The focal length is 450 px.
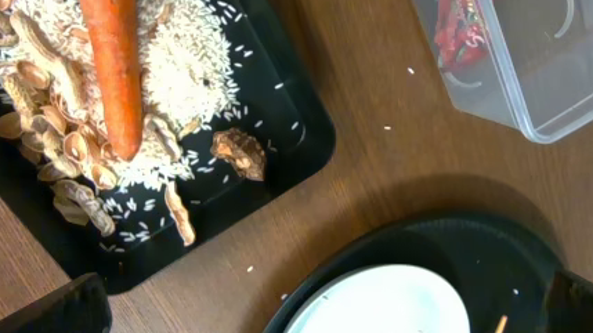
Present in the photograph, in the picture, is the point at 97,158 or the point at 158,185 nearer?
the point at 97,158

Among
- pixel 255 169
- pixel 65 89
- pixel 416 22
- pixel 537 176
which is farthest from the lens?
pixel 537 176

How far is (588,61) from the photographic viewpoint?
367mm

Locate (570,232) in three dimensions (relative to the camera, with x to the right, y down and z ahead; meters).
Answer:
(0.282, 0.069, 0.446)

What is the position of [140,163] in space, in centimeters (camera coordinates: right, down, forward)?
(-10.3, -0.2, 30.6)

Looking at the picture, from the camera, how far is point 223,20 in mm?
300

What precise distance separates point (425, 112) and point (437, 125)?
17mm

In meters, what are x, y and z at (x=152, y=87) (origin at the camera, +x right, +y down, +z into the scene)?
(-0.092, -0.051, 0.295)

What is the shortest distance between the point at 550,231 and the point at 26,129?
17.91 inches

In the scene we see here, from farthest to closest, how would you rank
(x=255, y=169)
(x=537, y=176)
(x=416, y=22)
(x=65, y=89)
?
1. (x=537, y=176)
2. (x=416, y=22)
3. (x=255, y=169)
4. (x=65, y=89)

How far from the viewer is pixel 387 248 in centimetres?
37.8

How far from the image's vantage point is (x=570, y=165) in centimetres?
42.5

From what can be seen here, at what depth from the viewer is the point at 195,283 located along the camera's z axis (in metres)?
0.346

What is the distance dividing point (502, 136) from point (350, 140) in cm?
15.0

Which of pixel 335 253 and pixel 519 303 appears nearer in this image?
pixel 335 253

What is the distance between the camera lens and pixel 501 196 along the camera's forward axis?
1.340ft

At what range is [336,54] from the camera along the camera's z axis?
0.333 m

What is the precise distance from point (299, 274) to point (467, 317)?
180 mm

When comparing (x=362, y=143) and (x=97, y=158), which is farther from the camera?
(x=362, y=143)

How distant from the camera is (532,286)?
441 mm

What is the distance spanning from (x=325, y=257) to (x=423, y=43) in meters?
0.191

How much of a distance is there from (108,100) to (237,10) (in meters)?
0.101

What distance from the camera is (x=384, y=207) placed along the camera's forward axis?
14.76 inches
